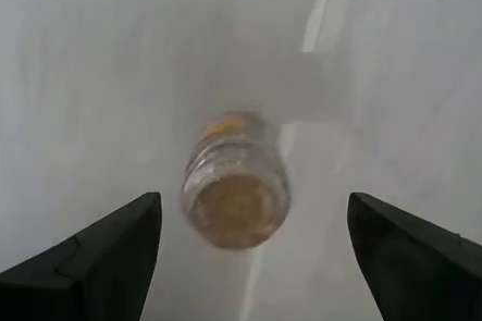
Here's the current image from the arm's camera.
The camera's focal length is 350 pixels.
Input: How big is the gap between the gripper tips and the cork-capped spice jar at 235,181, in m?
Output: 0.012
